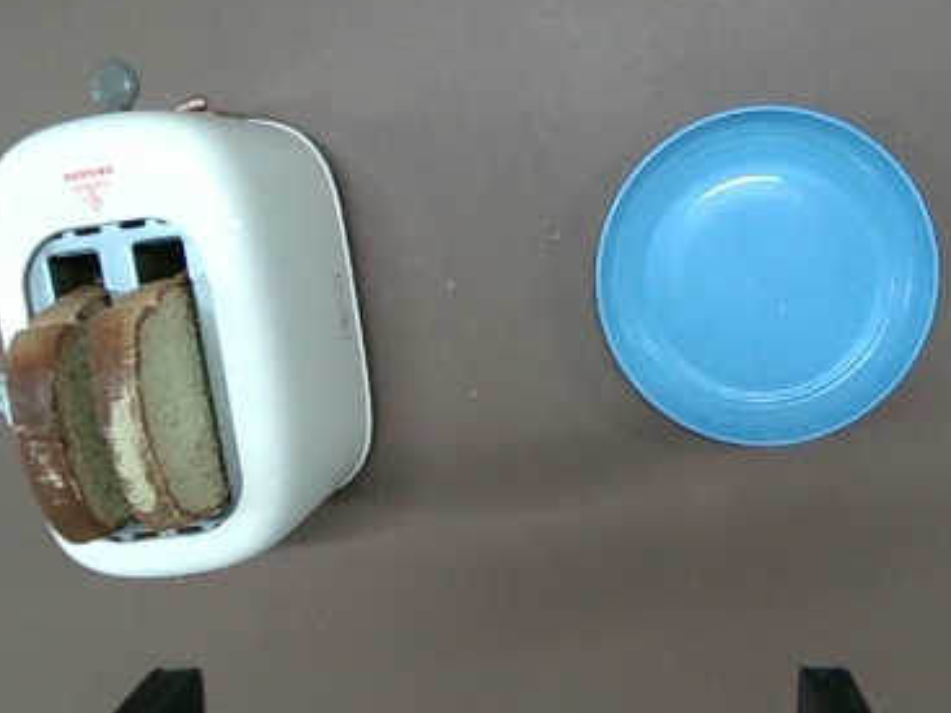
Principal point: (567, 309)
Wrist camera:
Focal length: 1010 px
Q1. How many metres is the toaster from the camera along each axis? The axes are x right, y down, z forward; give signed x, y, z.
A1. (-0.203, -0.049, 0.458)

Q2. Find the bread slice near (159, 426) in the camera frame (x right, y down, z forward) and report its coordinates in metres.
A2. (-0.171, 0.049, 0.420)

